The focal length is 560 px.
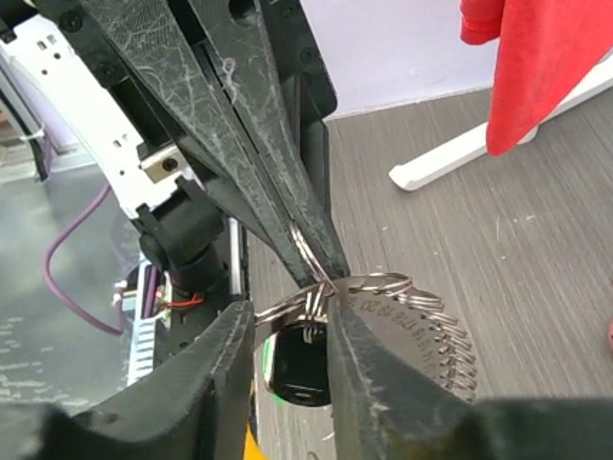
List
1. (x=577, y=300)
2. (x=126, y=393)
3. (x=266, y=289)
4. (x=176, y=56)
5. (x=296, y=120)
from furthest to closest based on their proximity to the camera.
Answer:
(x=266, y=289), (x=577, y=300), (x=296, y=120), (x=176, y=56), (x=126, y=393)

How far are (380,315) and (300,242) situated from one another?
0.106 ft

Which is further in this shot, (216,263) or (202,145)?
(216,263)

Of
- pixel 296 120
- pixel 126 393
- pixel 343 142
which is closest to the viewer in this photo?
pixel 126 393

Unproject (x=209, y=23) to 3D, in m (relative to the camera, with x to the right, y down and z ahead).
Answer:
(-0.027, -0.057, 0.155)

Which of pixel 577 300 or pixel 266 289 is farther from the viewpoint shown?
pixel 266 289

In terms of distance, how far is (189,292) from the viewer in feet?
2.06

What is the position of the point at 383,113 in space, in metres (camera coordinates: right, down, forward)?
(0.110, -0.165, 0.807)

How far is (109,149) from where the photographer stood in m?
0.52

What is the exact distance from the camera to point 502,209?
659 millimetres

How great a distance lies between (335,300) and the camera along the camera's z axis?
14.6 cm

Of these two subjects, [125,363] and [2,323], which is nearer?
[125,363]

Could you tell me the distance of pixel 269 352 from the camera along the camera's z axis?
0.16m

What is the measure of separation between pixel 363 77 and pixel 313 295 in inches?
28.68

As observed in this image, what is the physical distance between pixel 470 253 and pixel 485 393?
0.542 feet

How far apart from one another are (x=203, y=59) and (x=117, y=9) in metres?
0.03

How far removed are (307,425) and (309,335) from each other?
40.8 cm

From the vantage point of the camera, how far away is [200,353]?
10.3 centimetres

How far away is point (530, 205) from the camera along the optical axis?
65.7 cm

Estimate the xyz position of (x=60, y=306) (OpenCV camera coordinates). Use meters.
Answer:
(-0.298, 0.093, 0.671)

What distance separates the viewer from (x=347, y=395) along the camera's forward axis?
89mm

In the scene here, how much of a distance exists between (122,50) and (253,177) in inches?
1.96

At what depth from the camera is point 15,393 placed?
1.975 feet
